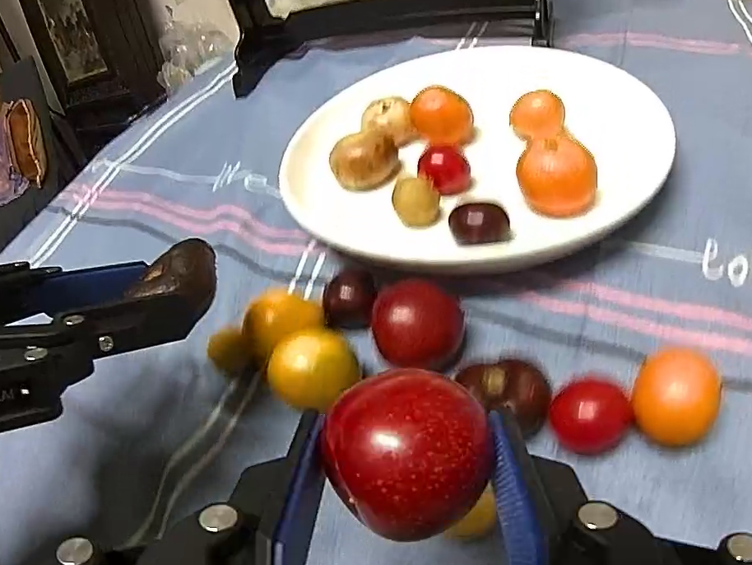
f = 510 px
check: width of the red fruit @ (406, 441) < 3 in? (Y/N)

Y.

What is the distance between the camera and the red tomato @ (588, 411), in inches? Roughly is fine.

The red tomato @ (588, 411) sits about 7 in away.

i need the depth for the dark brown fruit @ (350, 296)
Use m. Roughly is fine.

I'd estimate 0.25 m.

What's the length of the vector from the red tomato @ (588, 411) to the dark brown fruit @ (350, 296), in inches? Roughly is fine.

I get 5 in.

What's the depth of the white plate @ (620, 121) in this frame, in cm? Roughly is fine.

Depth: 31 cm.

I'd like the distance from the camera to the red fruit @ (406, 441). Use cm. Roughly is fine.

Around 9 cm.

